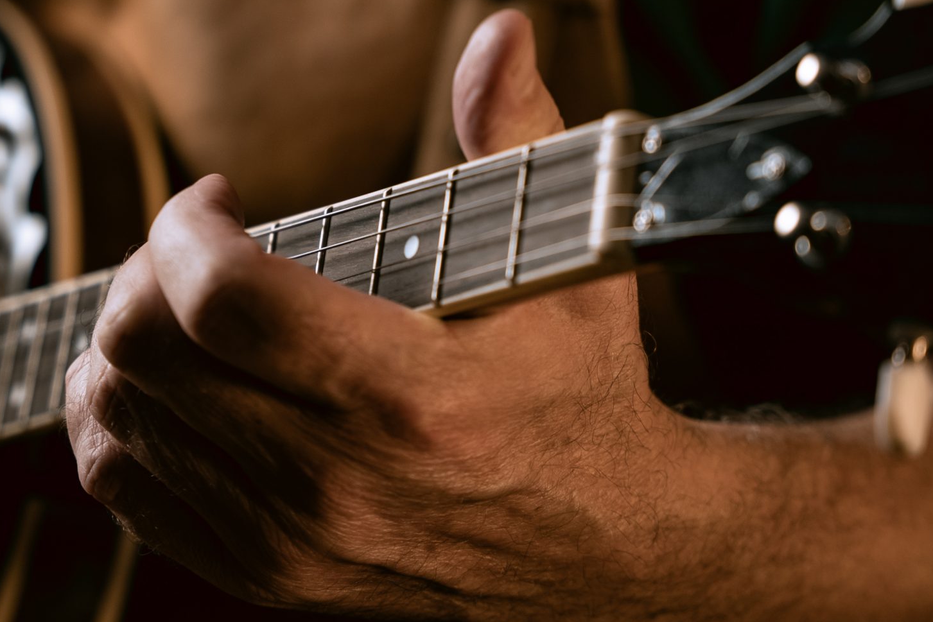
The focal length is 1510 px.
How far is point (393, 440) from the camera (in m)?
0.335
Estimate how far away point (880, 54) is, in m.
0.306
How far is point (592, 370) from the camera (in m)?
0.346
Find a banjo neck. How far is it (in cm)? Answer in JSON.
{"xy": [340, 240], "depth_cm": 36.0}
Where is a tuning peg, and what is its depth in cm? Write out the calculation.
Location: (905, 395)
Edge pixels: (899, 456), (912, 325)
Span in pixels = √((912 - 899)² + (456 - 325)²) = 132 px
Actual span ≈ 2.7 cm
Distance from the camera = focal length × actual span / span in pixels = 1510 × 2.7 / 132 = 30.9 cm
